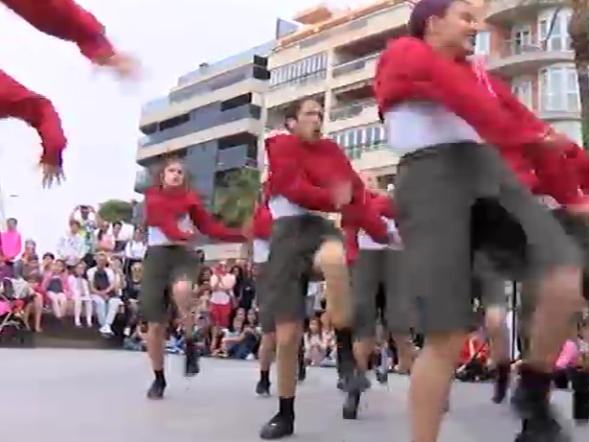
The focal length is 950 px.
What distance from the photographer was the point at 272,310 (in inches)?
171

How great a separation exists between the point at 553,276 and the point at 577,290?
3.7 inches

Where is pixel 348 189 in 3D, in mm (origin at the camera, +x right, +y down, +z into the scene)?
(256, -151, 4518)

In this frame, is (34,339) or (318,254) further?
(34,339)

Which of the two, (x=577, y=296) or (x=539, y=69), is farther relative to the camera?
(x=539, y=69)

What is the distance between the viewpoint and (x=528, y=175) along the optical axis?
12.0 ft

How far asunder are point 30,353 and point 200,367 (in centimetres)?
198

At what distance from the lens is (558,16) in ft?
71.7

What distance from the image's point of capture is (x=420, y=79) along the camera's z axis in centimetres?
266

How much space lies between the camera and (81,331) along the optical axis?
40.8 feet

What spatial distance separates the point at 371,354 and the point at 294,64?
8.54 metres

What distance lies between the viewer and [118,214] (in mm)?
12557

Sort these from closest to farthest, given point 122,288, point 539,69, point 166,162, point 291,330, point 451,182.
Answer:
point 451,182 < point 291,330 < point 166,162 < point 122,288 < point 539,69

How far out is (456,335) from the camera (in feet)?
8.51

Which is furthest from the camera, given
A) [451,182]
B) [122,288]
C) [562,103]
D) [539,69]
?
[562,103]

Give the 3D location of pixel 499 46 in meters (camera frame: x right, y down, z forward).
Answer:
(3.21, -2.74, 14.62)

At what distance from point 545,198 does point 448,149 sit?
1283 mm

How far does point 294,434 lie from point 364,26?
14378mm

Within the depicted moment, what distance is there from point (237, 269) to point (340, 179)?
24.3 ft

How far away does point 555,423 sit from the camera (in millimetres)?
3255

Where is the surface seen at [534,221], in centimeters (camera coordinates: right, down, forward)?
(71, 0, 276)

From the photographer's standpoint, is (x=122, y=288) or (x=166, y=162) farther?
(x=122, y=288)

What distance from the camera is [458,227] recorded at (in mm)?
2634
